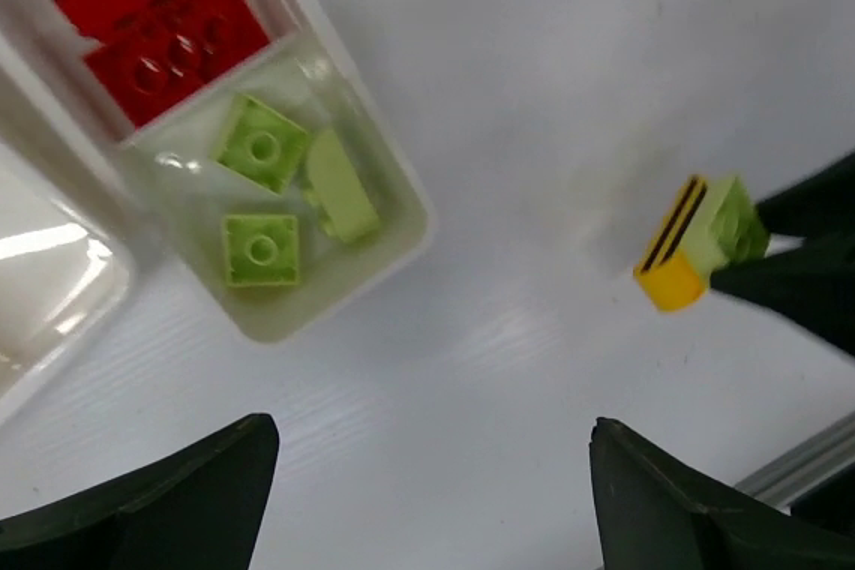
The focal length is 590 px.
Operator: Report fingertip-to-white divided plastic tray located at (x=350, y=288) range. Use inches. Round it.
Robot: Roughly 5 inches.
